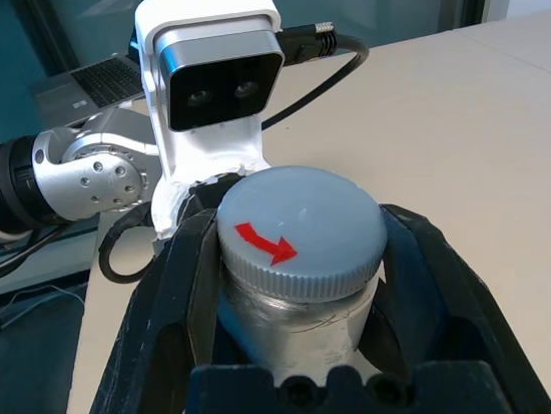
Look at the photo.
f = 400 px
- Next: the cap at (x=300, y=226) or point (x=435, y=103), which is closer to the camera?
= cap at (x=300, y=226)
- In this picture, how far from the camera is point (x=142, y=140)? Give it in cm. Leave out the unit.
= 23
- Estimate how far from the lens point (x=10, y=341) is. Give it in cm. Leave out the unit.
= 125
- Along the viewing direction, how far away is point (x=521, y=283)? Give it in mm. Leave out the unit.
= 289
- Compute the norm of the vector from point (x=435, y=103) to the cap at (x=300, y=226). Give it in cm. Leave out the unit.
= 48
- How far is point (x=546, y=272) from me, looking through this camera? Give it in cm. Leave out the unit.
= 29
